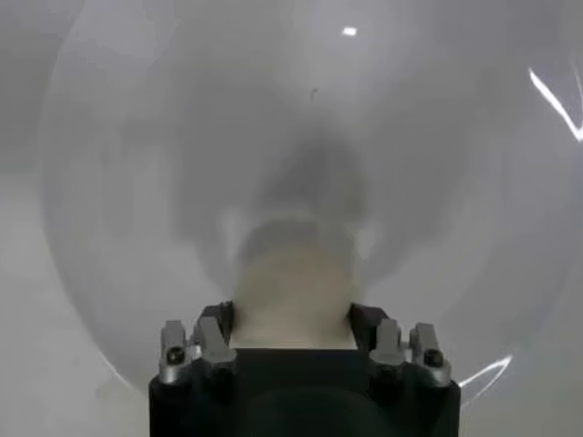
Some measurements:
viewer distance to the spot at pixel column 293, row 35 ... 0.232 metres.
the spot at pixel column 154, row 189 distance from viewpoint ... 0.231 metres.
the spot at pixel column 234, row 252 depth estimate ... 0.242 metres.
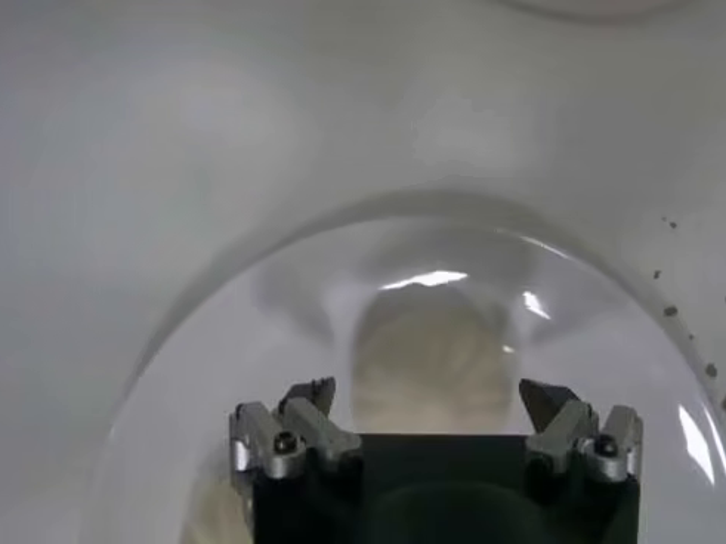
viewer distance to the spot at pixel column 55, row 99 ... 0.276 metres.
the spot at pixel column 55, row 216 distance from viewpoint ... 0.270 metres.
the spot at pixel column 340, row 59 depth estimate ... 0.275 metres.
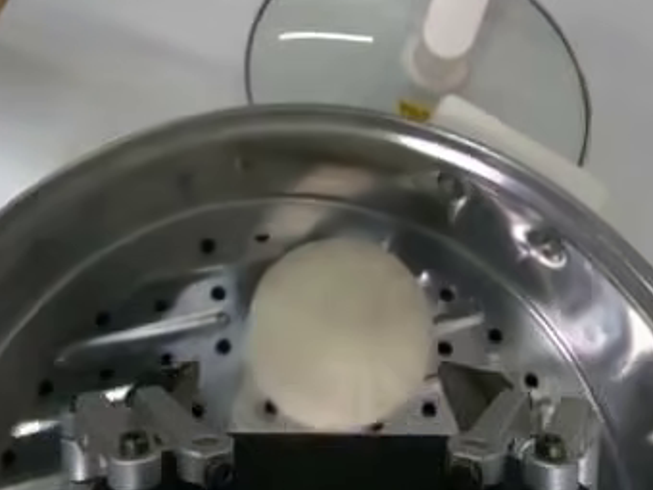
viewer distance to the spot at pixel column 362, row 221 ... 0.293 metres.
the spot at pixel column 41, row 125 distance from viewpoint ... 0.448 metres.
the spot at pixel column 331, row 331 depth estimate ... 0.237 metres.
